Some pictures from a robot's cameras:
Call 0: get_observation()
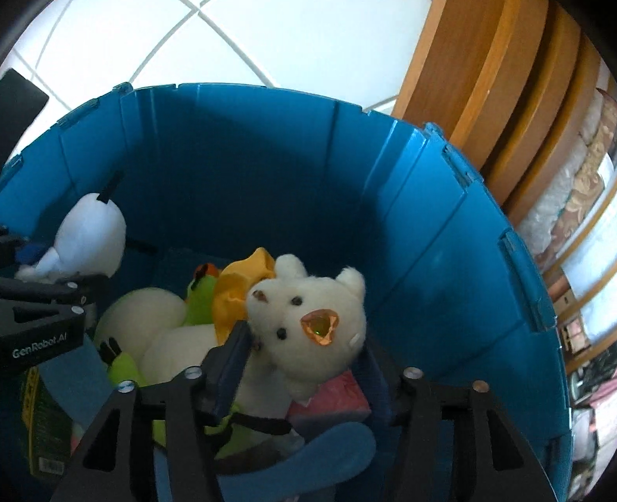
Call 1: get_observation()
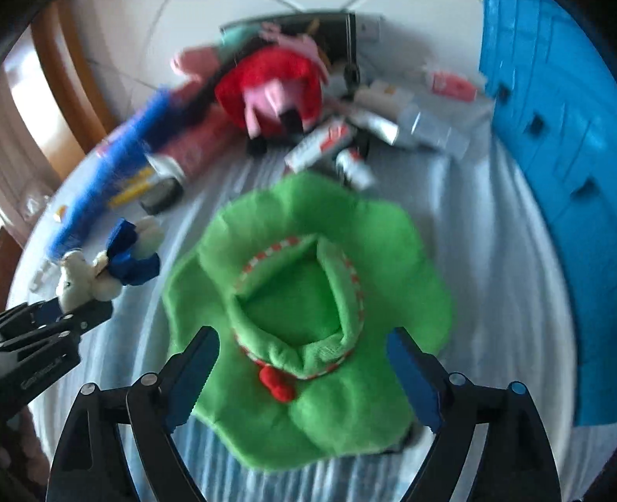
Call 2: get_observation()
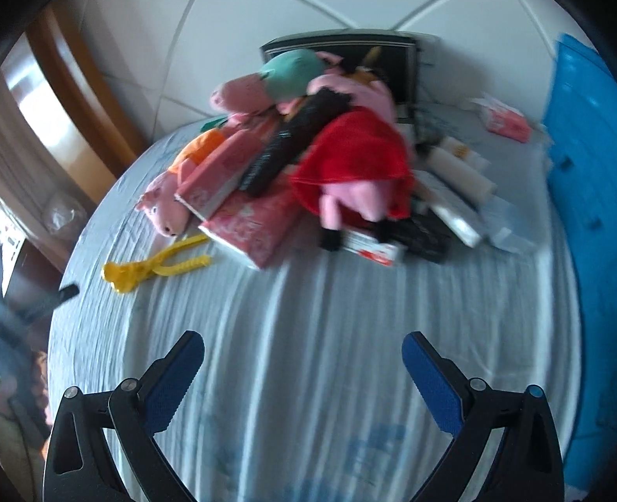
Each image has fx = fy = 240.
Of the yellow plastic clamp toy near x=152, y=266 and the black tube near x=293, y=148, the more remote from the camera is the yellow plastic clamp toy.
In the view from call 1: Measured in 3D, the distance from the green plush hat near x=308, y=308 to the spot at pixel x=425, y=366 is 7.4 cm.
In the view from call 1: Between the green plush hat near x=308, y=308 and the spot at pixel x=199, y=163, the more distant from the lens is the spot at pixel x=199, y=163.
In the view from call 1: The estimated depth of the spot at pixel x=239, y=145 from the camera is 28.8 cm.
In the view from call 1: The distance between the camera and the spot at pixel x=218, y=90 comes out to 19.9 cm.
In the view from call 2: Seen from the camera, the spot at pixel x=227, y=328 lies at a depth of 24.0 cm.
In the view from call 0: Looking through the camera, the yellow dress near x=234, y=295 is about 13.9 cm away.
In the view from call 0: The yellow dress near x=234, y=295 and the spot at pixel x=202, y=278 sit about 6.0 cm from each other.
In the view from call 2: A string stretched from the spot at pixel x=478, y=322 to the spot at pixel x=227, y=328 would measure 26.7 cm.
